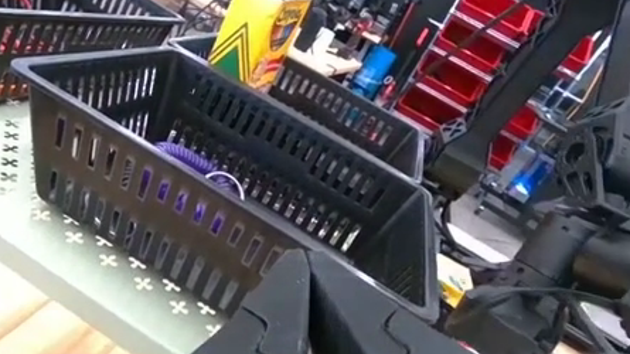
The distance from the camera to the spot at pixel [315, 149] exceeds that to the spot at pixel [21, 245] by 0.086 m.
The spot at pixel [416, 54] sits 4.023 m from the camera.
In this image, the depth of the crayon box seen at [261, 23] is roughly 0.249 m.
